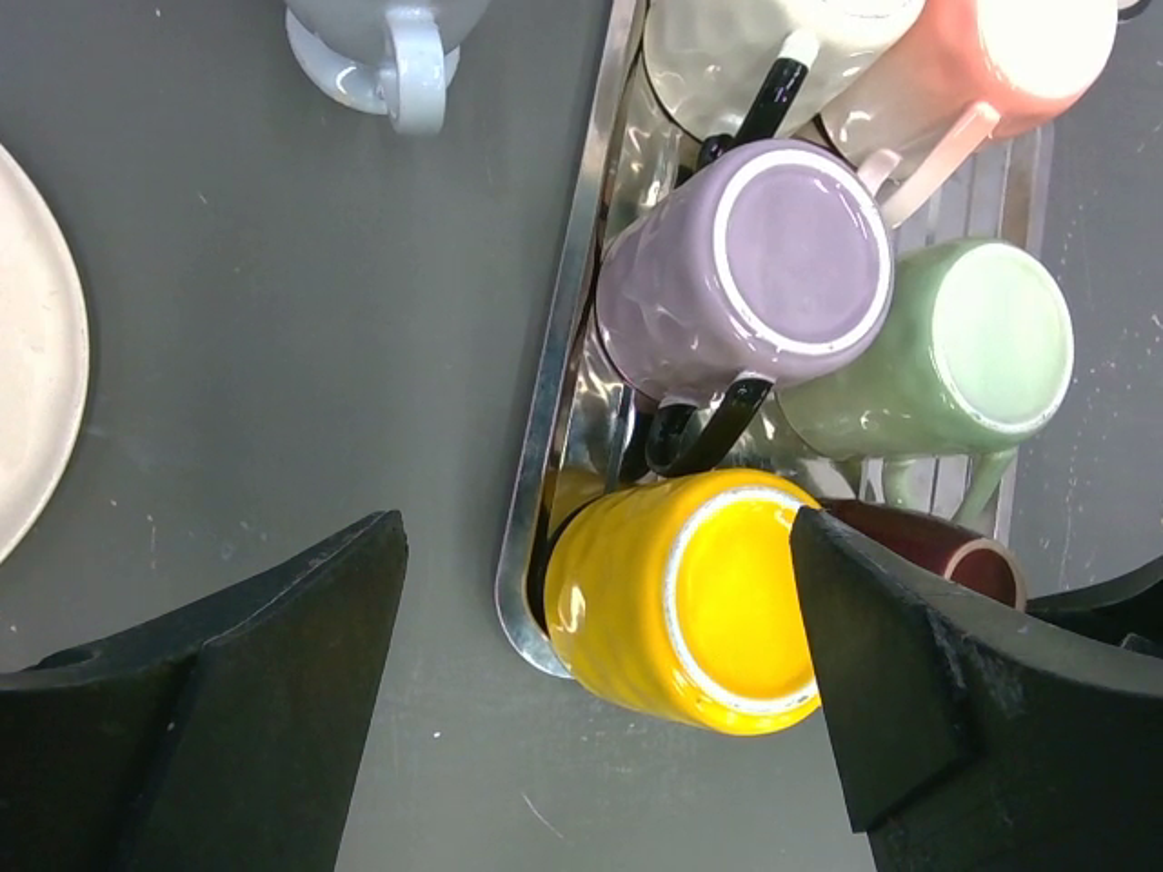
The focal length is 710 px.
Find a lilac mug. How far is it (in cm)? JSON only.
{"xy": [756, 273], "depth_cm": 23.1}
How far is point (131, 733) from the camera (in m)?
0.065
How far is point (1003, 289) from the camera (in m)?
0.264
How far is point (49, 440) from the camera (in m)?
0.227
